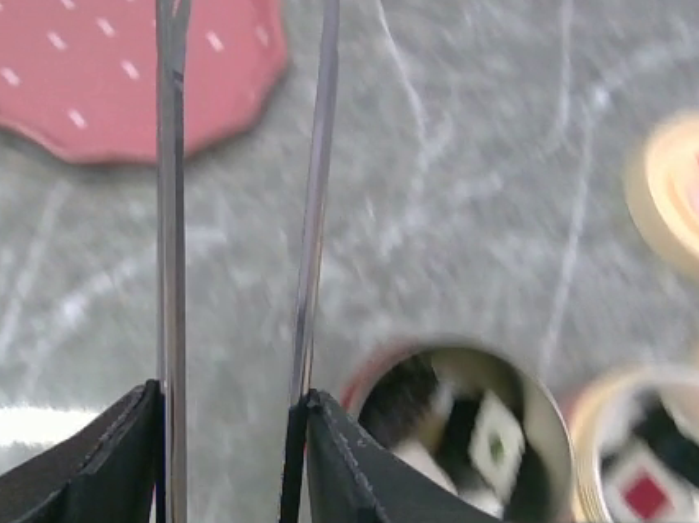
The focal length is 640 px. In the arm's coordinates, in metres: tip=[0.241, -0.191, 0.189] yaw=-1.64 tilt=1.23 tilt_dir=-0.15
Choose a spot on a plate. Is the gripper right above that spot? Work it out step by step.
Plate: at (64, 45)
Going straight down, the gripper lands at: (166, 479)
Gap right in the image ≈ -0.073 m
Gap up in the image ≈ 0.239 m
Image right, in the arm's axes = (cos(yaw), sin(yaw)) = (cos(-1.64), sin(-1.64)) = (-0.069, -0.998)
Image up, in the arm's axes = (-sin(yaw), cos(yaw)) = (0.998, -0.069)
Move = gap right × image right + gap up × image up = -0.073 × (-0.069, -0.998) + 0.239 × (0.998, -0.069) = (0.244, 0.056) m
Target = tip + move = (0.241, -0.191) + (0.244, 0.056) = (0.485, -0.135) m
Length of the move = √(0.244² + 0.056²) = 0.250 m
Lined up (within 0.02 m)? 0.250 ≥ 0.02, so no
